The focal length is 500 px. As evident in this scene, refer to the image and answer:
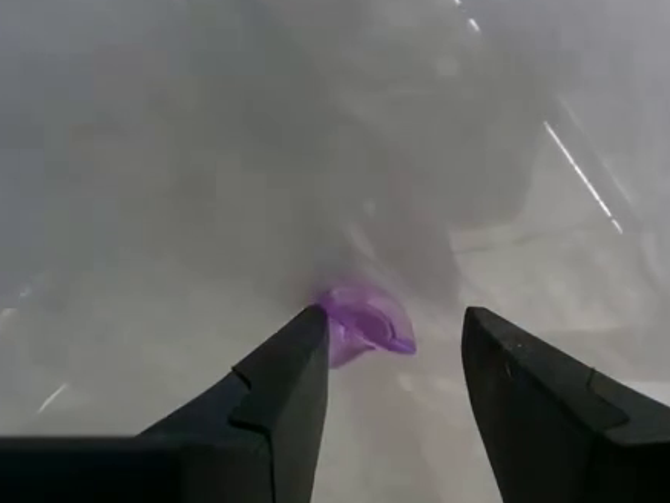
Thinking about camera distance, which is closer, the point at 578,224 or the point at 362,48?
the point at 362,48

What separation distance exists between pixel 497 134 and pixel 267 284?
0.056 m

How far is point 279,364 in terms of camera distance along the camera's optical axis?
7.7cm

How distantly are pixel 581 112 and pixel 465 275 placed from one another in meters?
0.041

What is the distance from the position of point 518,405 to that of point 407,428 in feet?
0.190

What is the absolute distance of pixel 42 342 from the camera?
0.107 metres

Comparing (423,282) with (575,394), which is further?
(423,282)

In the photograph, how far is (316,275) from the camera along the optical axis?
0.107 m

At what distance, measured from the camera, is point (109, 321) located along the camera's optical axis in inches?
4.20

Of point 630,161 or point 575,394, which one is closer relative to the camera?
point 575,394

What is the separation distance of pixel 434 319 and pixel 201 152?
2.47 inches

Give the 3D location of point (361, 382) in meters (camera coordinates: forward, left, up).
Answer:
(0.122, -0.007, -0.032)

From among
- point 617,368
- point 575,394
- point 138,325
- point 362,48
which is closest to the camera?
point 575,394

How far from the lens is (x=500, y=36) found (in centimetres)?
8.8

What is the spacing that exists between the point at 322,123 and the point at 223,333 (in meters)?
0.051

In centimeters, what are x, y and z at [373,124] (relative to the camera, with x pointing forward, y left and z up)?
(9.3, -0.7, 2.4)

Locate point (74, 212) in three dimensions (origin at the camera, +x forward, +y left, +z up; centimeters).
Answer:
(9.5, 4.9, 0.7)

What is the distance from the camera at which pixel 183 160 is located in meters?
0.093

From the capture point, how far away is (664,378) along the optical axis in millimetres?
134

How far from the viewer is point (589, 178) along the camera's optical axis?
103mm

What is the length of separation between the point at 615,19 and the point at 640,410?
7.0 cm

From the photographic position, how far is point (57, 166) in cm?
9.1

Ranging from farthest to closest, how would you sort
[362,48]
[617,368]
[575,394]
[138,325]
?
[617,368]
[138,325]
[362,48]
[575,394]
